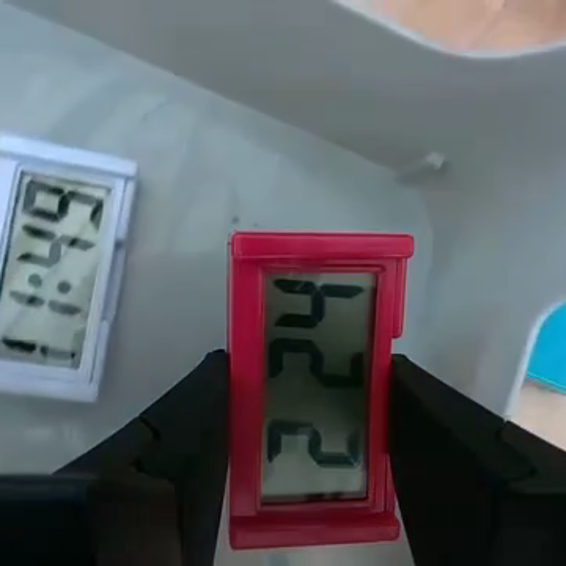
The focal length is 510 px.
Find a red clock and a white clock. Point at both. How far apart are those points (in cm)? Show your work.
Red clock: pixel (315, 282), depth ≈ 9.6 cm
White clock: pixel (49, 260), depth ≈ 13.9 cm
Gap across the image ≈ 6.8 cm
Depth gap = 13.9 - 9.6 = 4.3 cm
Distance = sqrt(gap across the image^2 + depth gap^2) = sqrt(6.8^2 + 4.3^2) = 8.0 cm
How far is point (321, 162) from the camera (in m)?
0.152
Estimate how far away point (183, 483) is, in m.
0.061
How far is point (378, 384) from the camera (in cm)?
9.6
